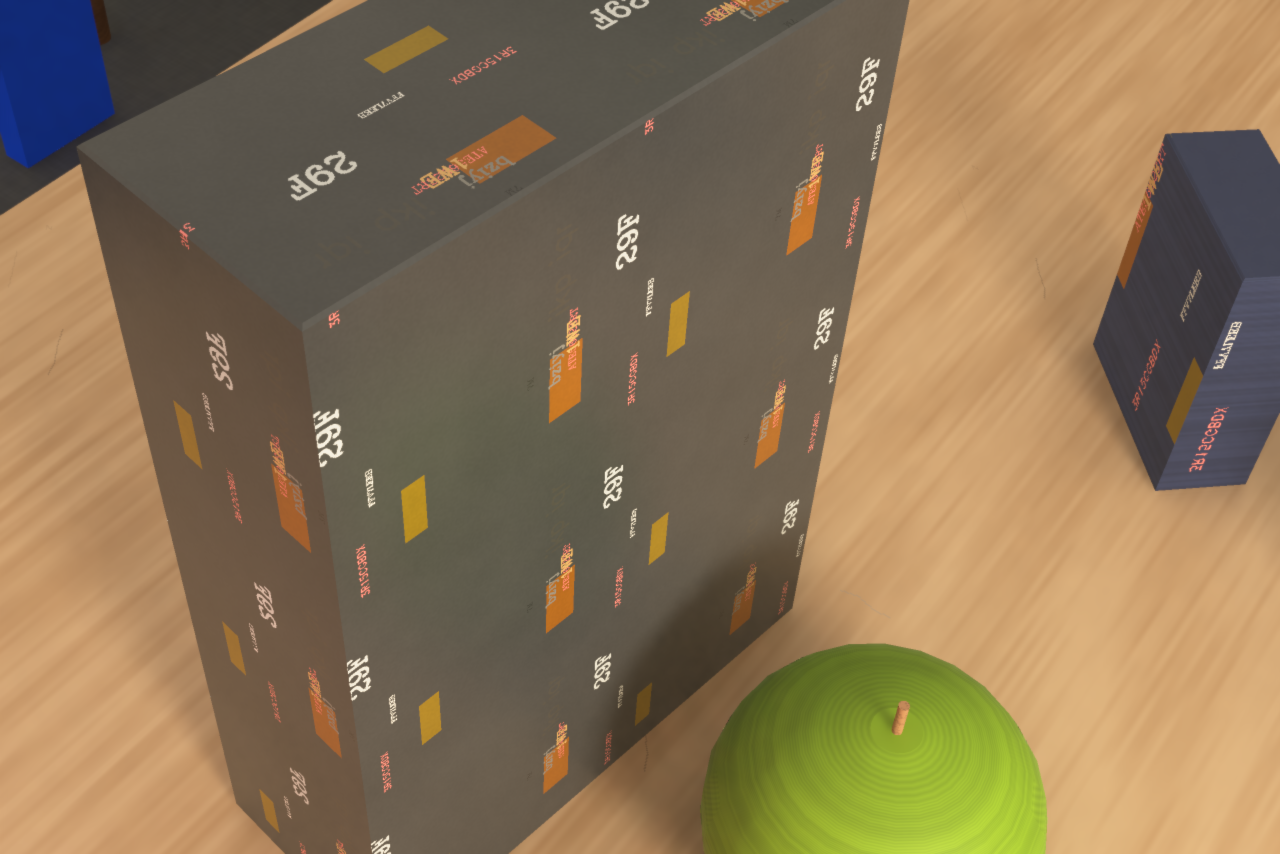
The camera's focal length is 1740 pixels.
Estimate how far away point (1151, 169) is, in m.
0.650
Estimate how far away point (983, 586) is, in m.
0.516
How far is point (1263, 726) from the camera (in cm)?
48.8
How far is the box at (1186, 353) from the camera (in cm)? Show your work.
Physical size ≈ 10.9 cm
Edges: (1186, 133), (1186, 488)
Size in the image = 488 − 133 = 355 px
Depth = focal length × physical size ÷ size in the image = 1740 × 10.9 ÷ 355 = 53.4 cm
